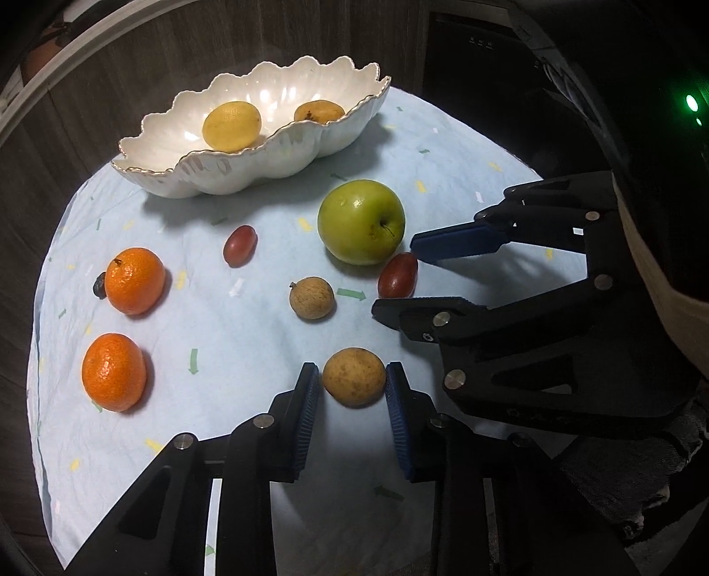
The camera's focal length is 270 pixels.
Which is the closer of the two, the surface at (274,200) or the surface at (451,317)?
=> surface at (451,317)
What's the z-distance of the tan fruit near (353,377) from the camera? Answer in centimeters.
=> 10.5
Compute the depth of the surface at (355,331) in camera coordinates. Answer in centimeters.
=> 13.8
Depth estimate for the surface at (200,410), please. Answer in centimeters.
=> 11.5
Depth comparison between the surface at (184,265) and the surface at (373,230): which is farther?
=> surface at (184,265)
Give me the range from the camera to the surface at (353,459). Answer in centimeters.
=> 10.6
